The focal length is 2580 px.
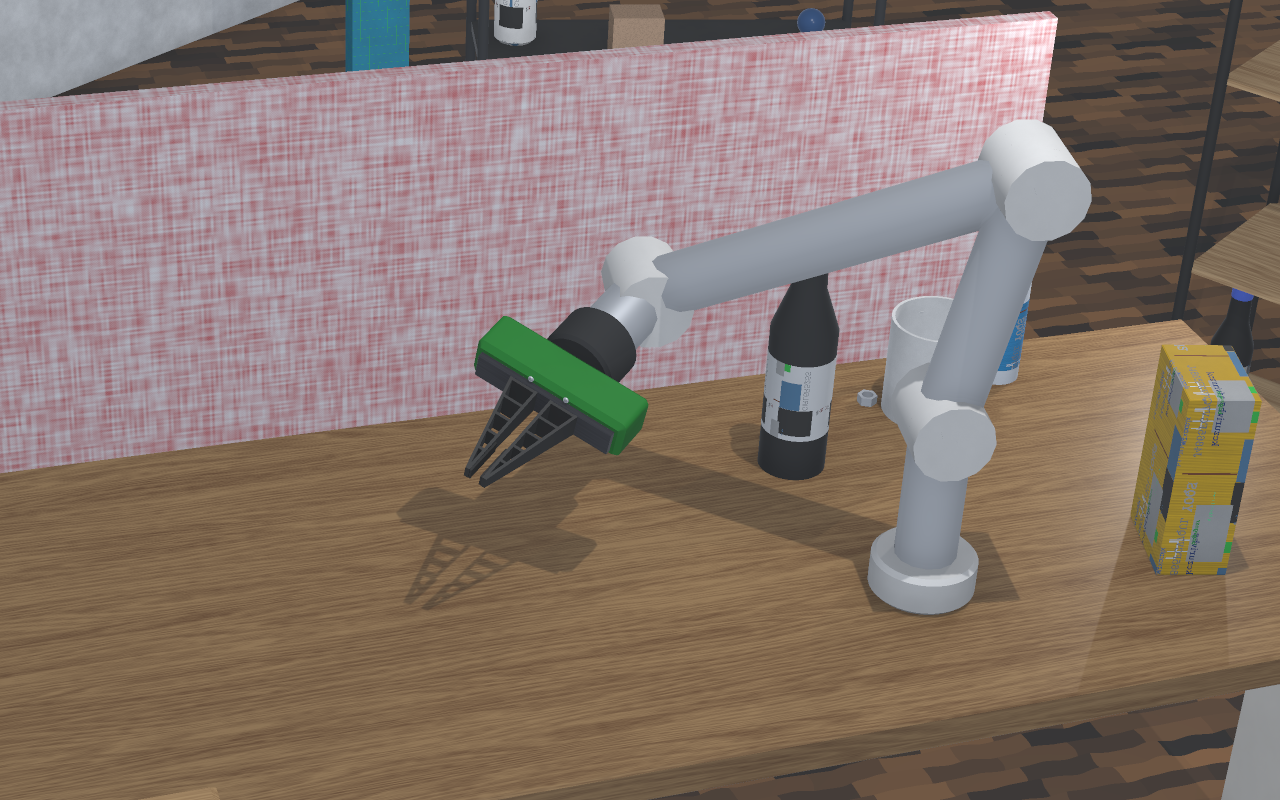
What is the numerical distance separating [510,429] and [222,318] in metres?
0.64

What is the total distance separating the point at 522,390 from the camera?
2078 mm

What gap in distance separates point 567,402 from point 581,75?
62.7cm

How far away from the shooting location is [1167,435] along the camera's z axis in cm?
215.1

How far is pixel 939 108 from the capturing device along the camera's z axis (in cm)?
276.9

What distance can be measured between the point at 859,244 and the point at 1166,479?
0.35m

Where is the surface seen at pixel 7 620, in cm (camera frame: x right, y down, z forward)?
(-49.8, 17.4, 203.4)

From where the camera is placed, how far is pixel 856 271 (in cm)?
284.1

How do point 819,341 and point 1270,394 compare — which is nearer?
point 819,341

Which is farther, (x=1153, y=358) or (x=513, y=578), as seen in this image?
(x=1153, y=358)

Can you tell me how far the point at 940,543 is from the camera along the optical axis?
6.872 feet

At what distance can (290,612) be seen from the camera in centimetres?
206.5

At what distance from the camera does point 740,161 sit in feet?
8.92

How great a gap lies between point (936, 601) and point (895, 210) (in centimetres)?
32.8

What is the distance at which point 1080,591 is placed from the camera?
215.3cm

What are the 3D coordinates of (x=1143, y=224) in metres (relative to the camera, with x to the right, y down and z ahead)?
(0.834, -0.291, 4.283)

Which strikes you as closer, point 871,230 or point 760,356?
point 871,230
